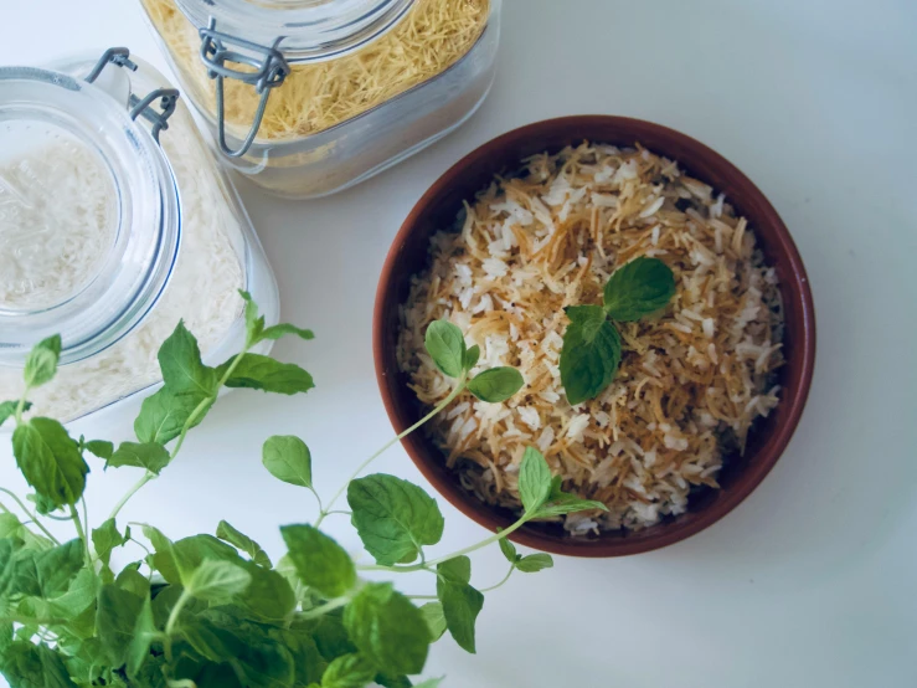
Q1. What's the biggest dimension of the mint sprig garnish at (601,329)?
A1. Approximately 5.9 centimetres.

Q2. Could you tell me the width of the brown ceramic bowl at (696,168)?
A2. About 17.5 centimetres, judging by the image.

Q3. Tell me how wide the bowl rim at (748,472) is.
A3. My estimate is 17.4 centimetres.

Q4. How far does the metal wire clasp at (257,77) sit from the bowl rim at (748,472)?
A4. My estimate is 24.3 centimetres.

